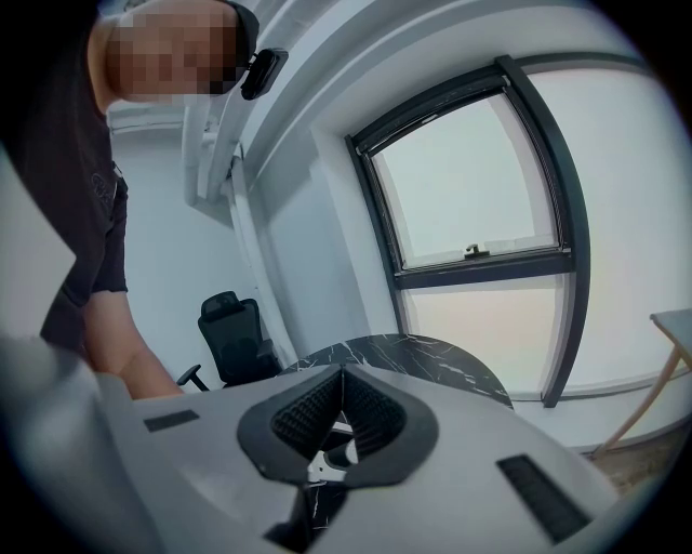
Of the spot at (266, 261) and the spot at (331, 145), the camera is closer to the spot at (331, 145).
The distance from the camera to the spot at (437, 227) is 28.9 inches.
The estimated distance from the spot at (214, 293) to the spot at (460, 330) is 68.7 inches.
From the viewpoint of this photo, the spot at (319, 324) is 40.8 inches away.
The range from the camera to the spot at (421, 135) is 23.7 inches.
The spot at (214, 293) sits 44.4 inches from the camera.
The distance from the spot at (319, 324) to the spot at (421, 135) is 47.4 inches.
The direct distance between the spot at (331, 145) and the spot at (437, 227) works out to 26.7 inches.
